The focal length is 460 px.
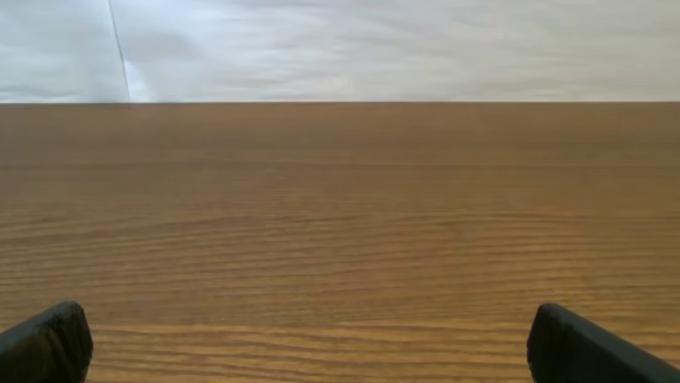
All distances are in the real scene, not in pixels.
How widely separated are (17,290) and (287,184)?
245mm

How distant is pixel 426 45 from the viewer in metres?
0.604

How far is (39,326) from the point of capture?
0.083 m

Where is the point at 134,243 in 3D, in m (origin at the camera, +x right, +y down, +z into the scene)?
(-0.175, 0.044, 0.374)

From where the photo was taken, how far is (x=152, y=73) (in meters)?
0.593

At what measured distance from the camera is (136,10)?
0.546 metres

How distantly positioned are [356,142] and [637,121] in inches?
14.98

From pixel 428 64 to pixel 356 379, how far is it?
0.457 meters

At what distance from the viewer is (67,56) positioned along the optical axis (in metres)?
0.572

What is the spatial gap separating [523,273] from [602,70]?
0.424 meters

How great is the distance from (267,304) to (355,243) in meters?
0.097

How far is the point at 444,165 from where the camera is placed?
50.3cm

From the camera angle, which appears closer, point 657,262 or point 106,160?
point 657,262

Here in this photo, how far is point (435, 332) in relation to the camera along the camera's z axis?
1.026ft

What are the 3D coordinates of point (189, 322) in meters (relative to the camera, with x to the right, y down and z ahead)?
(-0.104, 0.090, 0.308)

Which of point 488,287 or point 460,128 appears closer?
point 488,287

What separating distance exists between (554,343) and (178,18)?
1.903ft

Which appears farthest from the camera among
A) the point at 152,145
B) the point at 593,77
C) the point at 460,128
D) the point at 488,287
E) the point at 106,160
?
the point at 593,77

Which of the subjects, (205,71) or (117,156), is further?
(205,71)

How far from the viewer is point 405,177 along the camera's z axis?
1.577 feet

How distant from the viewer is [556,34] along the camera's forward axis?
0.610 metres

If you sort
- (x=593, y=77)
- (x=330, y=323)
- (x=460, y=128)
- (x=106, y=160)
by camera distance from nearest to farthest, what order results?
1. (x=330, y=323)
2. (x=106, y=160)
3. (x=460, y=128)
4. (x=593, y=77)

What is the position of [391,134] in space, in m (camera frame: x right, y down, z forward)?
(0.062, -0.069, 0.561)
